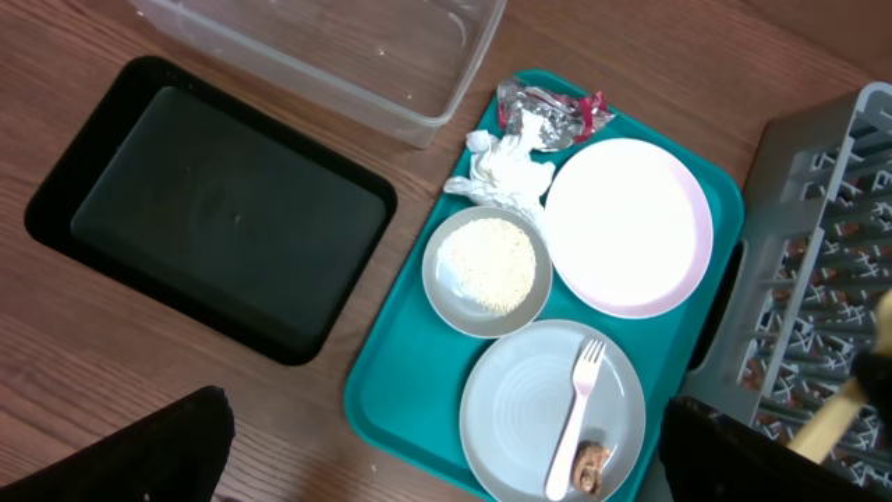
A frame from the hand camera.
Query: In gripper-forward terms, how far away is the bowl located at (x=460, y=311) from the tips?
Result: Approx. 29.7 cm.
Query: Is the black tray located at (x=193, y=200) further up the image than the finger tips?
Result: Yes.
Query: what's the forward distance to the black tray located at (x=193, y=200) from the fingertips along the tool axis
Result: Approx. 33.3 cm.
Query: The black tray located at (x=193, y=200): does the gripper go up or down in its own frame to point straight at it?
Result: Down.
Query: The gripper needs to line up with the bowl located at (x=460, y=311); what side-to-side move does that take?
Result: Right 1.3 cm.
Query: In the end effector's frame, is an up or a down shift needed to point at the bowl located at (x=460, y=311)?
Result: Down.
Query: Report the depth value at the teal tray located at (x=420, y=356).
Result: Approx. 44.0 cm.
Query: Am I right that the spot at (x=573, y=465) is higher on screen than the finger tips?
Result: No.
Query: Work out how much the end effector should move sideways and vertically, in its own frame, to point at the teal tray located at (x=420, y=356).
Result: Left 2.6 cm, down 21.2 cm.
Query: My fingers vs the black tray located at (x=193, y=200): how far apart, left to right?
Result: Left 24.1 cm.
